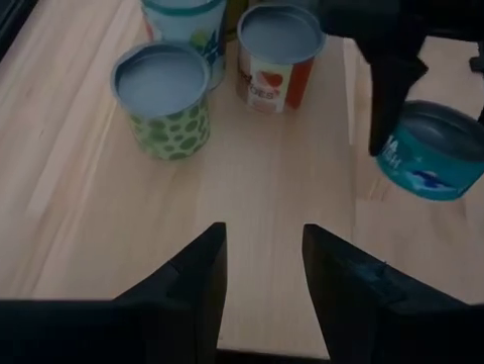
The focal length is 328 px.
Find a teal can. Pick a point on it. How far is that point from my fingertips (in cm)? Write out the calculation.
Where the fingertips would meet: at (271, 242), depth ≈ 11.0 cm
Teal can: at (437, 149), depth ≈ 20.0 cm
Forward = object depth − fingertip depth = 20.0 − 11.0 = 9.0 cm
Right of the fingertips ≈ 11.1 cm
Down from the fingertips ≈ -4.0 cm
Straight-line distance = √(forward² + right² + down²) = √(9.0² + 11.1² + (-4.0)²) = 14.8 cm
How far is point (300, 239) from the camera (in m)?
0.232
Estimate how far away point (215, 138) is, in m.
0.265
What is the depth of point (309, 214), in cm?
24.1
